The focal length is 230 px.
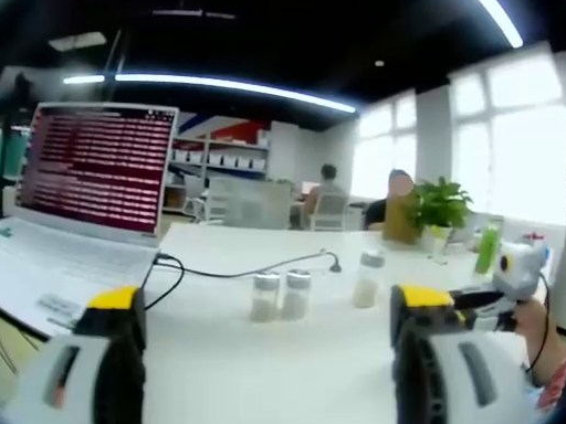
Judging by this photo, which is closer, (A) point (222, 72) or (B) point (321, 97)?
(A) point (222, 72)

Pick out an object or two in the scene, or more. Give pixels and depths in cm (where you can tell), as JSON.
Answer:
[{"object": "green bottle", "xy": [486, 246]}, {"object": "black cable", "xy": [240, 274]}, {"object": "open laptop", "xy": [75, 214], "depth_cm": 27.7}, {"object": "single bottle", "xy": [367, 279], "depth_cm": 45.7}, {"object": "potted plant", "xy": [440, 207], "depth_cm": 90.5}]

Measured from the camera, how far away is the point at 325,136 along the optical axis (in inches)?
208.08

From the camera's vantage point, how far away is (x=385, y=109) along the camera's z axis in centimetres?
336.1

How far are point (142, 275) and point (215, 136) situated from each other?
16.358 feet

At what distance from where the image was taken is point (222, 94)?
435.9cm

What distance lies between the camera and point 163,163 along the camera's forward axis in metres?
0.340

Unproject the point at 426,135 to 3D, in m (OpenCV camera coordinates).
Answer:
(1.957, -0.976, 2.578)

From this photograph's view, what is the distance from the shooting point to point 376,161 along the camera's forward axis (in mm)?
3625

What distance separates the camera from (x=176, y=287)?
44.8cm

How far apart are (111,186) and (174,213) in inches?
180.43

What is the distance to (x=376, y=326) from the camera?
38.6 centimetres

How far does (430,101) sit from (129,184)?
3412 mm

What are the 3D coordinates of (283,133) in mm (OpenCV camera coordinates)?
(23, -1774, 5014)

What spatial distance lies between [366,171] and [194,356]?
4.056 metres

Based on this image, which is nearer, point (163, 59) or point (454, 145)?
point (454, 145)

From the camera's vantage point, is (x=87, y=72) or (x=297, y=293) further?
(x=87, y=72)

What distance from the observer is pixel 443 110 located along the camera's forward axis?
223.9 centimetres
